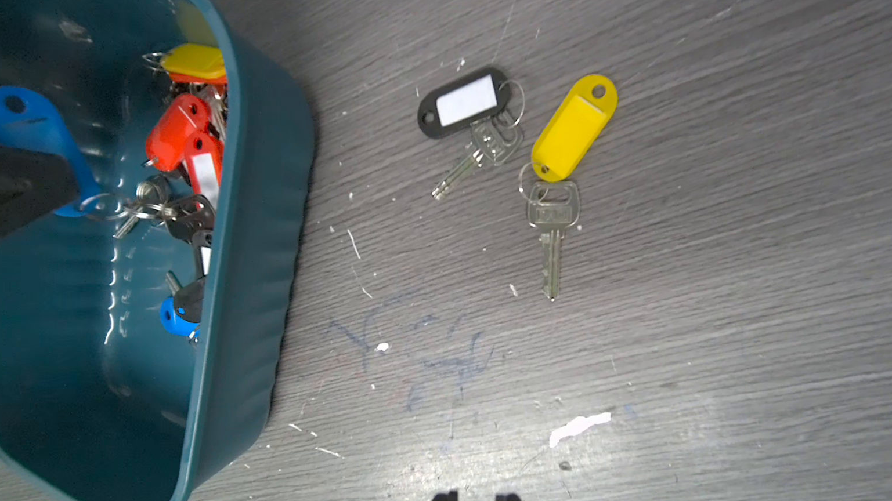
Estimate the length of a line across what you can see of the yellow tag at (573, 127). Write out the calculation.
Physical span ~ 2.2 cm
Edge pixels: (554, 114), (593, 141)
Span in the image = sqrt((593 - 554)**2 + (141 - 114)**2) = 47 px
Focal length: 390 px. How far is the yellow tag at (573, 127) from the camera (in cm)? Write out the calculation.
Depth = focal length * physical span / span in the image = 390 * 2.2 / 47 = 18.3 cm
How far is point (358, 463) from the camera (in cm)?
23.7
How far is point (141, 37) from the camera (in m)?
0.217
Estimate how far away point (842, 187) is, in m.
0.158
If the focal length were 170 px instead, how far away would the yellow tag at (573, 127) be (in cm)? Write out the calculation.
Depth = focal length * physical span / span in the image = 170 * 2.2 / 47 = 8.0 cm
